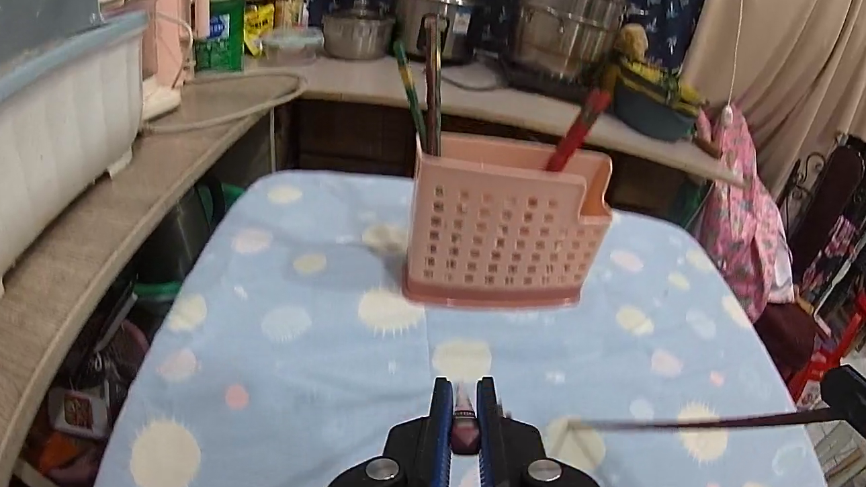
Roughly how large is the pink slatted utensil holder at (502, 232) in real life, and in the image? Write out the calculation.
True size: about 15.9 cm
Opposite edges: (501, 307), (519, 141)
Size in the image = sqrt((519 - 501)^2 + (307 - 141)^2) = 167 px
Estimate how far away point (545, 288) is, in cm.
40.5
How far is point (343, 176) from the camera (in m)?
0.547
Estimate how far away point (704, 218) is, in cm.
101.2
